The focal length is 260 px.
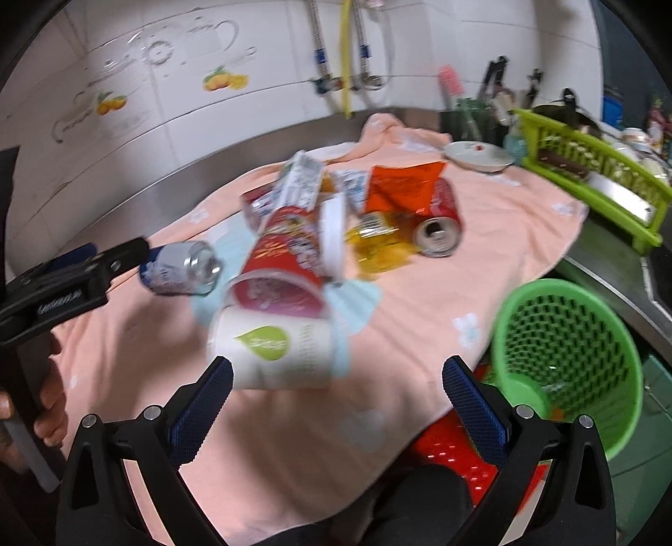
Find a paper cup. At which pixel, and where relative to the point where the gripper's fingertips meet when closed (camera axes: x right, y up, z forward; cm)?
(277, 349), offset (-3.8, -0.5, 3.4)

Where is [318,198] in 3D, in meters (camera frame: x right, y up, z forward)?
(-0.021, 0.110, 0.316)

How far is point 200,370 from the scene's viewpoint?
0.219 meters

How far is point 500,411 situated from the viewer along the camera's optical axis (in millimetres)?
64

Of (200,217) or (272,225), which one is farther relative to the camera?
(200,217)

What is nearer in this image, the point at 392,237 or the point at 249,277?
the point at 249,277

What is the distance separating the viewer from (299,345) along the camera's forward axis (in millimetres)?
167

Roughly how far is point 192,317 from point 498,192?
1.743 feet

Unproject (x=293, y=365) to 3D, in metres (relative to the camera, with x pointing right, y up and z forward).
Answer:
(-0.027, -0.053, 0.164)

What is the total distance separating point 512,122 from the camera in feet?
1.476

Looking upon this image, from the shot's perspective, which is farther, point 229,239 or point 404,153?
point 404,153

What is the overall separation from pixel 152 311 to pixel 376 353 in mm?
294

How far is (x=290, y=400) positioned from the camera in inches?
7.55

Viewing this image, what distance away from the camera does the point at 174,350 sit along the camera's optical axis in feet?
0.783

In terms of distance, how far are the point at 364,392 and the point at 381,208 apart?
0.641 ft

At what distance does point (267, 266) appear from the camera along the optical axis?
0.606 feet

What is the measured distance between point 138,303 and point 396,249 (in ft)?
1.205

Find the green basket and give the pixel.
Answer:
(567, 357)

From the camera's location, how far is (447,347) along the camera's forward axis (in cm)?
20.9
